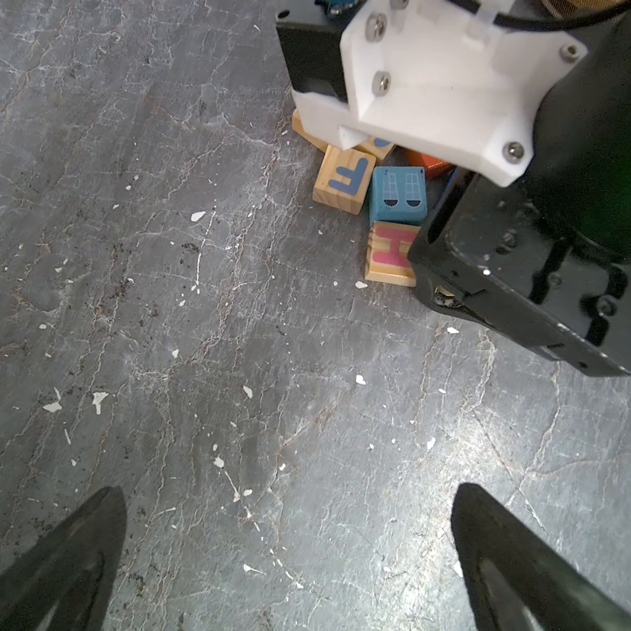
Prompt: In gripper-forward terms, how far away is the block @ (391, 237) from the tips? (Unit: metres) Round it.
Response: roughly 0.13 metres

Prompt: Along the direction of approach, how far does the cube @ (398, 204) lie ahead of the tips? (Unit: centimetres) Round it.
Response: roughly 14 centimetres

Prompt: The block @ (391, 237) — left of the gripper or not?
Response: nope

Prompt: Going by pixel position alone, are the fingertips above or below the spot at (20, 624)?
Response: above

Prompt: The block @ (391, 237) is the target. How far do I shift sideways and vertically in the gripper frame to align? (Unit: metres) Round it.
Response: right: 0.06 metres, up: 0.03 metres

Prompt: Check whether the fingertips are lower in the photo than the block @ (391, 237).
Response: yep

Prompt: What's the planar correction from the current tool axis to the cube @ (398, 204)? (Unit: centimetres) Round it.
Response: right: 6 centimetres, up: 4 centimetres

